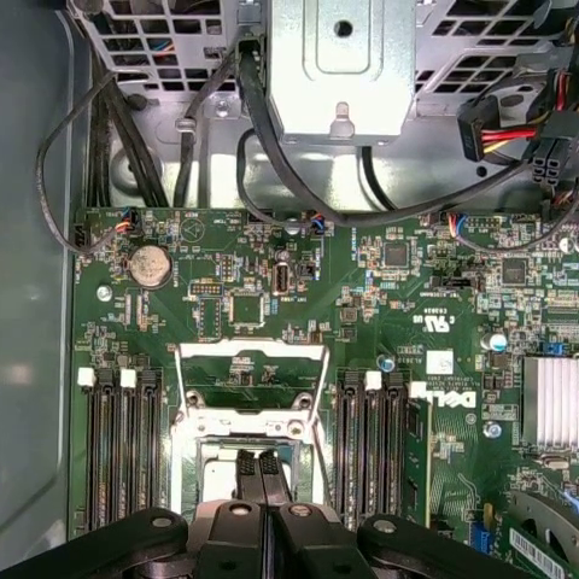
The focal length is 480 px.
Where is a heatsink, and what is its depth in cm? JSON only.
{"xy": [566, 389], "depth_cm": 22.8}
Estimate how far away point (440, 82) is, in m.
0.236
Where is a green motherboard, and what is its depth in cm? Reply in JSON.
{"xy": [391, 332], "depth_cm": 24.2}
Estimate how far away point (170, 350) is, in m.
0.246
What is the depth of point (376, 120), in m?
0.162
